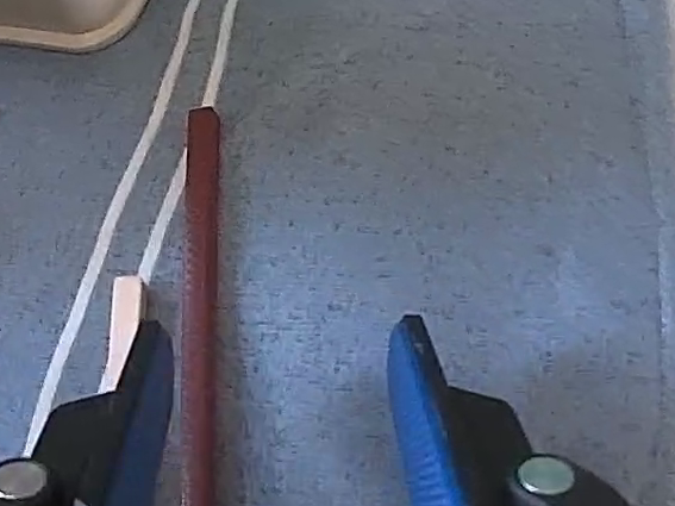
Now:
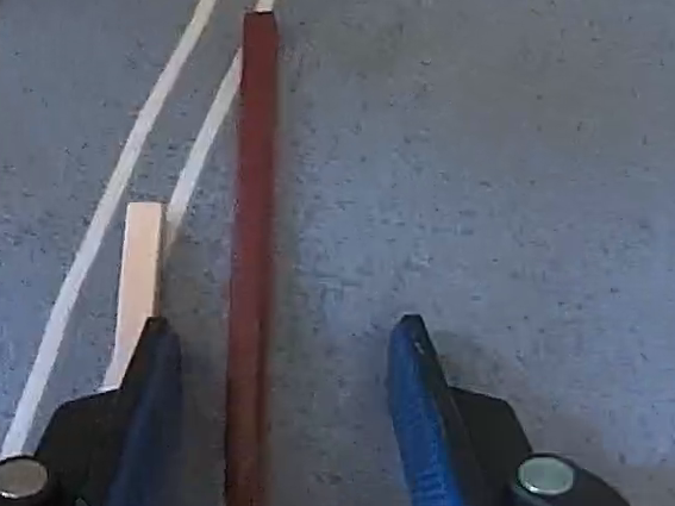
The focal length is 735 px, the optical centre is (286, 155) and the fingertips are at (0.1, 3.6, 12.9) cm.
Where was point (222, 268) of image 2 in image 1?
[178, 327]
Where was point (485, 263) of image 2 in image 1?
[398, 302]
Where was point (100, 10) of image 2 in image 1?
[77, 117]
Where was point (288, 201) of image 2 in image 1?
[230, 265]
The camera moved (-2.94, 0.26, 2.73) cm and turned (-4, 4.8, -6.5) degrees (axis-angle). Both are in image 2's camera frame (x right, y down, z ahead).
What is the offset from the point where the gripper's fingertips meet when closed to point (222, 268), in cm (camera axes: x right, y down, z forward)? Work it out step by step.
Same point in image 1: (178, 327)
Lens distortion: small
With the camera's turn undone = (178, 327) rotated by (4, -4.8, 6.5) degrees = (100, 259)
Shift in x = 100 − 222 = -122 px
Pixels from centre = 100 − 286 = -186 px
Depth = (focal length × move right − pixels from centre × move ahead) / shift = (735 × (-2.94) − (-186) × 2.73) / (-122) = (-2160.9 − (-507.78)) / (-122) = -1653.12 / (-122) = 13.6 cm
Right of the camera = (x − centre x) × depth / focal length = (222 − 286) × 13.6 / 735 = -1.2 cm
Down from the camera = (y − centre y) × depth / focal length = (268 − 155) × 13.6 / 735 = 2.1 cm
Offset = (right, down, depth) − fingertips = (-1.2, 2.1, 13.6) − (0.1, 3.6, 12.9) = (-1.3, -1.5, 0.7) cm
Between the fingers? maybe
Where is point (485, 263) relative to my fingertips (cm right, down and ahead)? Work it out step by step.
Same point in image 1: (398, 302)
Lens distortion: small
With the camera's turn undone = (398, 302) rotated by (4, -4.8, 6.5) degrees = (321, 256)
Shift in x = 321 − 485 = -164 px
Pixels from centre = 321 − 286 = 35 px
Depth = (focal length × move right − pixels from centre × move ahead) / shift = (735 × (-2.94) − 35 × 2.73) / (-164) = (-2160.9 − 95.55) / (-164) = -2256.45 / (-164) = 13.8 cm
Right of the camera ≈ 3.9 cm
Down from the camera ≈ 2.1 cm
Offset = (right, down, depth) − fingertips = (3.9, 2.1, 13.8) − (0.1, 3.6, 12.9) = (3.8, -1.5, 0.9) cm
Between the fingers? maybe
